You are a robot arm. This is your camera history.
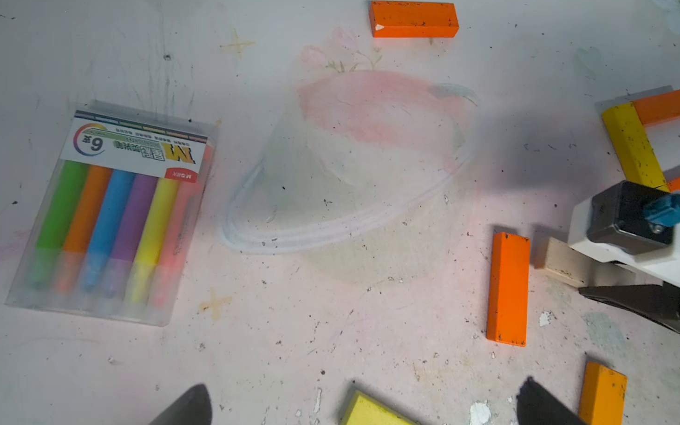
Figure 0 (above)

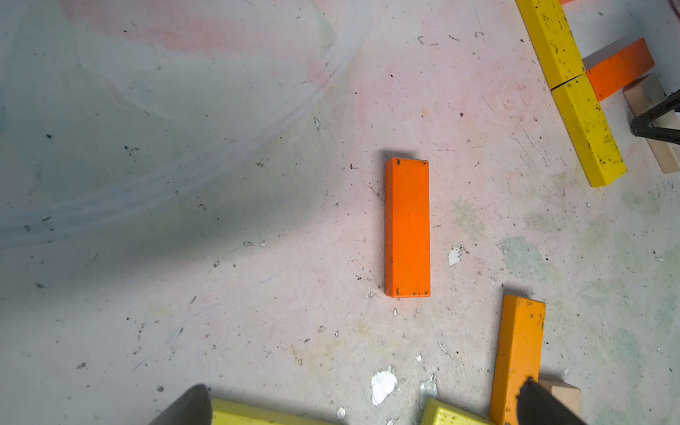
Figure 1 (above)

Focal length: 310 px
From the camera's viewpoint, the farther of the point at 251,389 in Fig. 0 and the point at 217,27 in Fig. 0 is the point at 217,27 in Fig. 0.
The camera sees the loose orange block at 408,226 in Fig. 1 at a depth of 0.208 metres.
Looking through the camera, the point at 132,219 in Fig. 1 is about 0.190 metres away.
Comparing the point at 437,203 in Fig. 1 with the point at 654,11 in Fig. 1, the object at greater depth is the point at 654,11 in Fig. 1.
